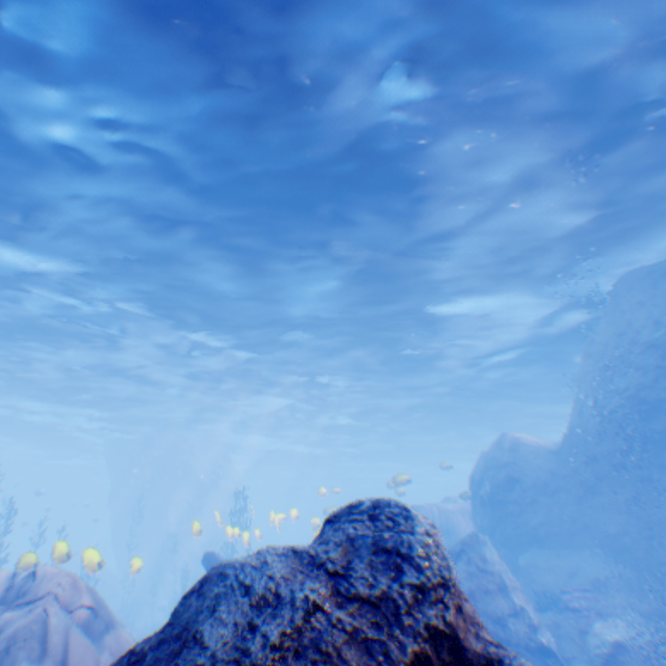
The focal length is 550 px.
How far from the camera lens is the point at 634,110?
11398 millimetres

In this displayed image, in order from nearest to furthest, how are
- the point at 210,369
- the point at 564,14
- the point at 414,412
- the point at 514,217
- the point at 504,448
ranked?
1. the point at 564,14
2. the point at 514,217
3. the point at 504,448
4. the point at 210,369
5. the point at 414,412

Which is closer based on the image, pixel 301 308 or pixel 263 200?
pixel 263 200

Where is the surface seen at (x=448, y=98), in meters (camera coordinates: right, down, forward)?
(2.25, -4.73, 10.81)

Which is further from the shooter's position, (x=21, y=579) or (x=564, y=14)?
(x=21, y=579)

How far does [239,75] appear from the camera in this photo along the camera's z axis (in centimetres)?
994

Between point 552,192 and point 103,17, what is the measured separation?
11.0 meters

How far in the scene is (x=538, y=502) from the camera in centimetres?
1868

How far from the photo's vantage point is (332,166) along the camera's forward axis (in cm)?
1270

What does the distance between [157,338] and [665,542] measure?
61.9ft

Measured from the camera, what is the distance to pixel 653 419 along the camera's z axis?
16.9 metres

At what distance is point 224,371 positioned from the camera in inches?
1117

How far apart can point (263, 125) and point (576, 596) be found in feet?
46.8

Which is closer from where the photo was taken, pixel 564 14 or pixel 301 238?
pixel 564 14

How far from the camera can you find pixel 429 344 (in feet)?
80.7

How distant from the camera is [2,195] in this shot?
13.3 meters

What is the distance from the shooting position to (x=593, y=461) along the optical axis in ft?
58.2

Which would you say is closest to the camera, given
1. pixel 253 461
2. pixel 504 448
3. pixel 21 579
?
pixel 21 579

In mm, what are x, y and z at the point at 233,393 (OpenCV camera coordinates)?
(-6125, 3467, 32628)

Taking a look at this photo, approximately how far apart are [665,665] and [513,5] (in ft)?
44.2

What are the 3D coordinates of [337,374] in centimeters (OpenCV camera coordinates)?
(4, 202, 2898)

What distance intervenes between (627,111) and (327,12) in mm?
6640

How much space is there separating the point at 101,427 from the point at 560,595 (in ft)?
119
